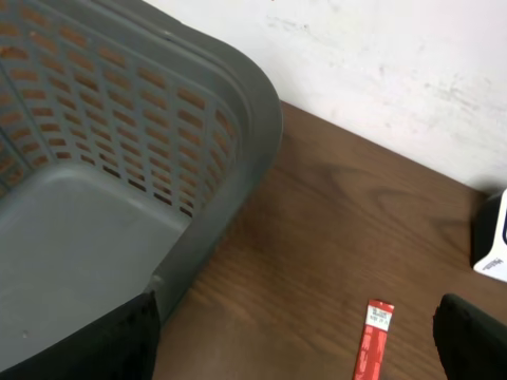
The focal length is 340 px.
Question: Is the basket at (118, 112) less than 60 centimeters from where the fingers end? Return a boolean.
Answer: True

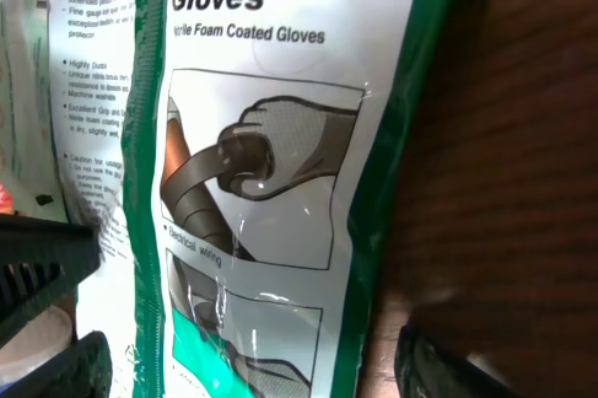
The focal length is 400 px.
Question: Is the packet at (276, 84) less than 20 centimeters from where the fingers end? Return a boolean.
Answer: True

